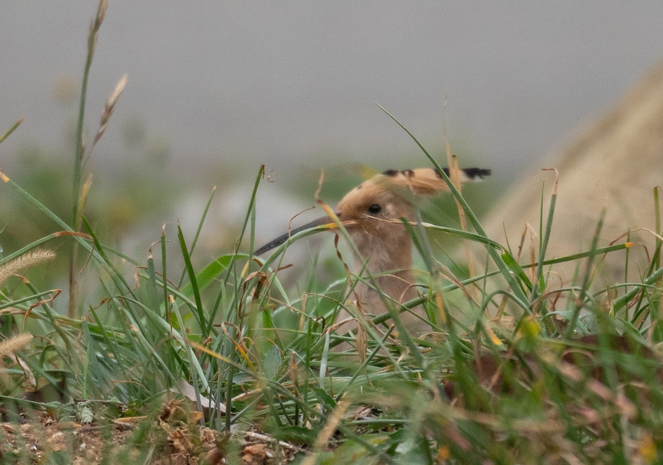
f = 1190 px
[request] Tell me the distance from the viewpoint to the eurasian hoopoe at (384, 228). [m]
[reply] It's about 0.582 metres away.
